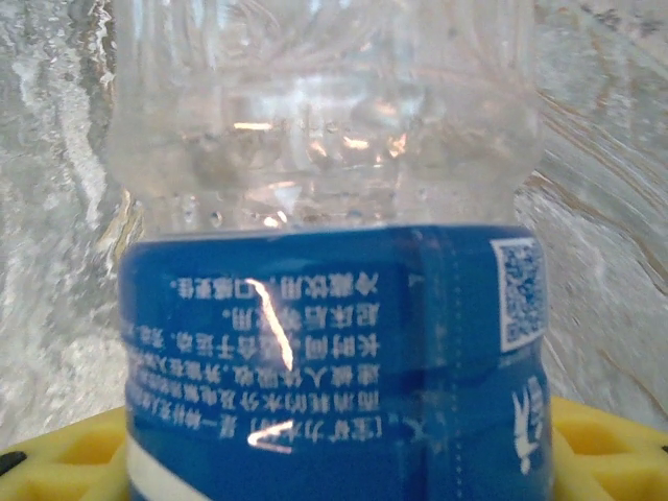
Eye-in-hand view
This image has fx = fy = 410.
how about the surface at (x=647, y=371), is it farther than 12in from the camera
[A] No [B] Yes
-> A
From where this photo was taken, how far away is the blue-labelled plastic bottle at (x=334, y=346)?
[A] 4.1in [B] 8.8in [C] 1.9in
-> C
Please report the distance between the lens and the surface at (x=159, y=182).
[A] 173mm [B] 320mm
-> A
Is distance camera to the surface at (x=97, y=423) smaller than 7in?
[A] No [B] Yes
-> B
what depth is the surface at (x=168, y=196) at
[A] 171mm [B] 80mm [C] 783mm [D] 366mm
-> A
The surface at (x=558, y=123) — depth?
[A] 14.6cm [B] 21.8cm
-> B
